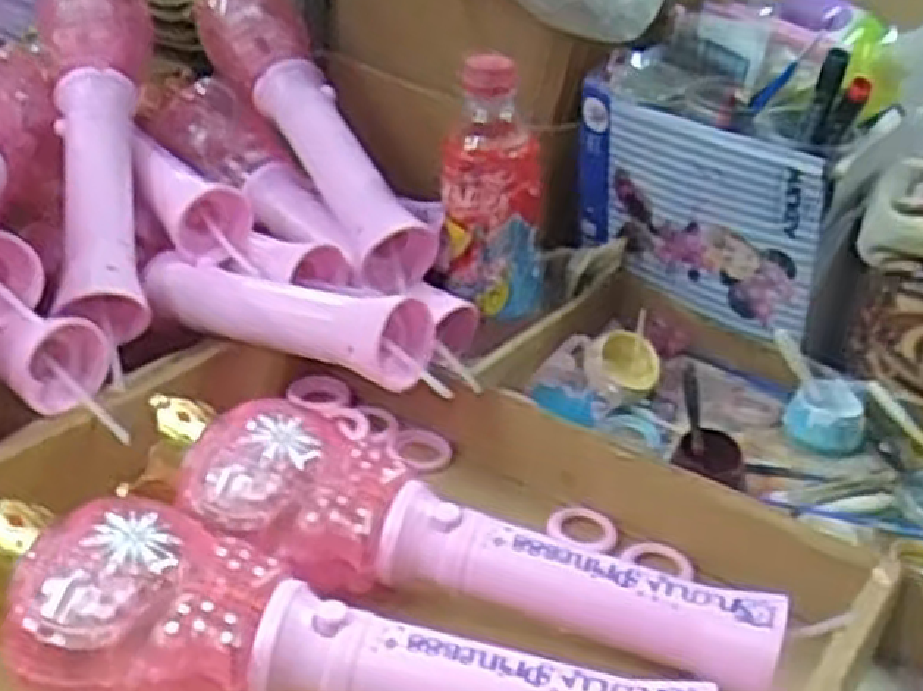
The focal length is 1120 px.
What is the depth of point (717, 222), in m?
0.718
